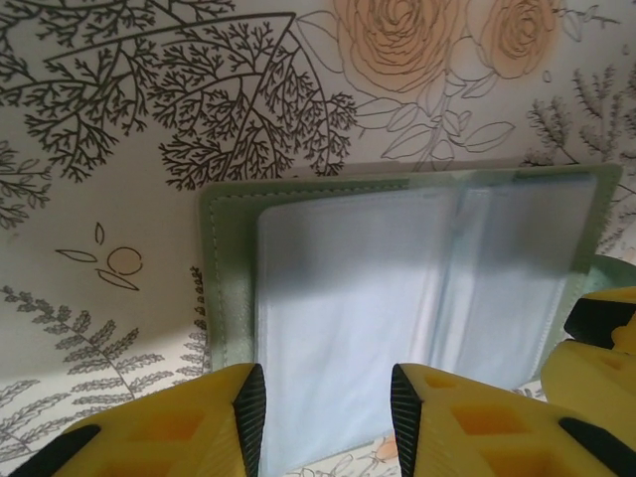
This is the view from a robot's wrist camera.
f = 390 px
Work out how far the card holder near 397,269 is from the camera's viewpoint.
Maybe 0.119 m.
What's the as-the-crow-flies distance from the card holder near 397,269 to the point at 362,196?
About 0.028 m, straight-line.
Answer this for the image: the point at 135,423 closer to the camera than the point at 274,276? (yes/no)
Yes.
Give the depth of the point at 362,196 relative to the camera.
It's 0.106 m away.
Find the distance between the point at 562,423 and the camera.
The point at 562,423 sits about 0.061 m away.
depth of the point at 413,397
About 0.073 m.
